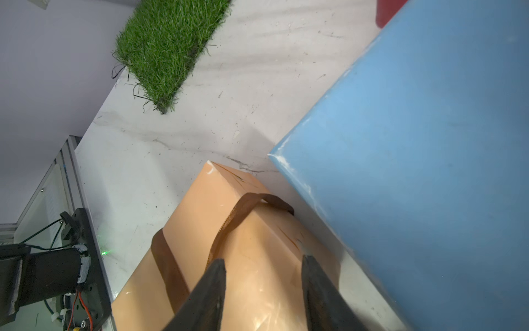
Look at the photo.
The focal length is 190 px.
the brown ribbon at (177, 288) left-right relation to gripper	left
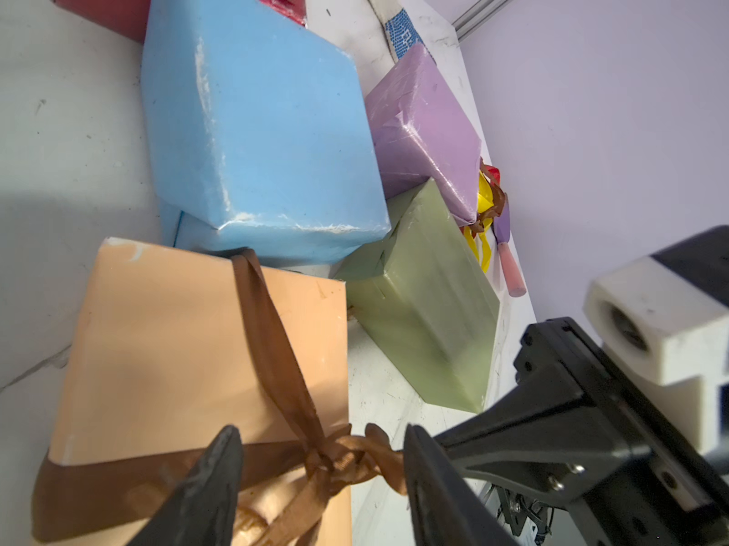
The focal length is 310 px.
the brown ribbon at (87, 499) left-right relation to gripper	left
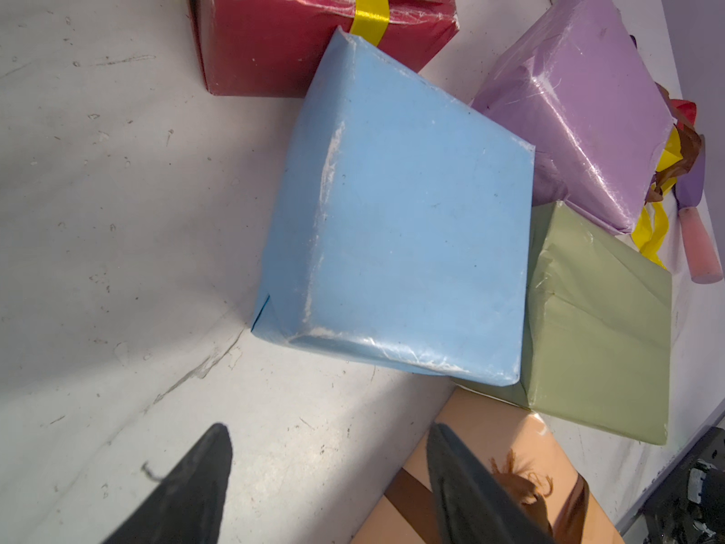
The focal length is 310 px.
the light blue box at (397, 250) left-right relation to gripper	right
